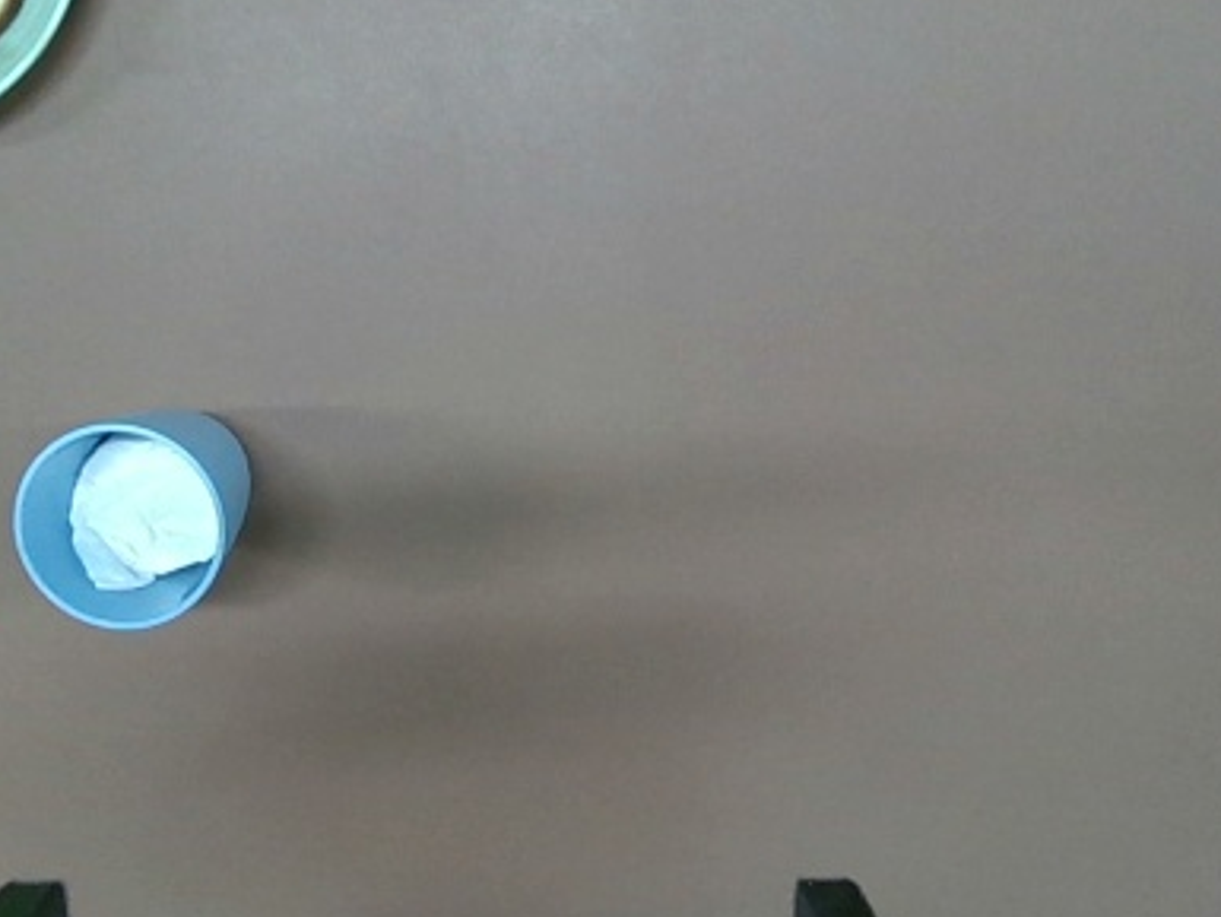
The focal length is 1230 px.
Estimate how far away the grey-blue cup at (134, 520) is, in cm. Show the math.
True span ≈ 8.5 cm
Opposite edges: (14, 520), (242, 520)
Span in the image = 242 - 14 = 228 px
Distance = focal length · true span / span in the image = 1230 · 8.5 / 228 = 45.9 cm
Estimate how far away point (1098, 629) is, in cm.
57.1
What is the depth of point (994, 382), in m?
0.547
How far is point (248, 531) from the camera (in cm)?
55.8
